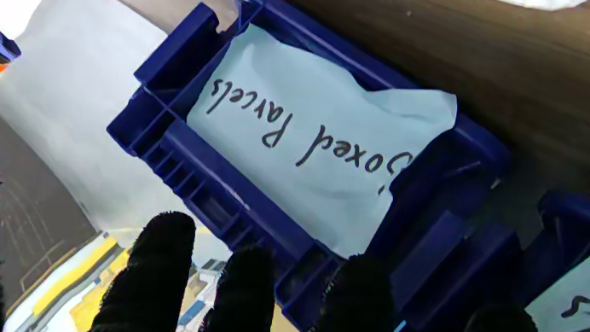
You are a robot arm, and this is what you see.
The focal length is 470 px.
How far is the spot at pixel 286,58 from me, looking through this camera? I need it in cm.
29.1 centimeters
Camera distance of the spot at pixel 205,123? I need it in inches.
11.4 inches
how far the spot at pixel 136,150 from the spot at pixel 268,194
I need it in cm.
8.7 centimeters
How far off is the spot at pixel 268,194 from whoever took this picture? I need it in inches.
10.7 inches
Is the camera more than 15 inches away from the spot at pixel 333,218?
no
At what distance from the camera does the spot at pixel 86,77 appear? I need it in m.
0.809 meters
